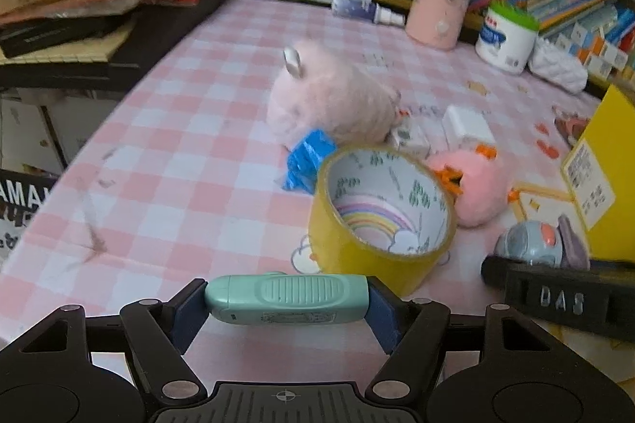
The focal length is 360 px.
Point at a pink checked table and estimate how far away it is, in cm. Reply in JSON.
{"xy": [190, 135], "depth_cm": 27.7}
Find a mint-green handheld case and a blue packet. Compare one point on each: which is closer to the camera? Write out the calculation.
Mint-green handheld case: pixel (286, 297), depth ≈ 13.0 cm
Blue packet: pixel (305, 160), depth ≈ 21.9 cm
Depths: 13.0 < 21.9
Closer: mint-green handheld case
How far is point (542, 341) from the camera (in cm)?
6.7
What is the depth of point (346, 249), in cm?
18.0
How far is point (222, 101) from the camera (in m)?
0.314
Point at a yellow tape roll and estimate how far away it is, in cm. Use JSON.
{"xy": [382, 212], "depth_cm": 24.2}
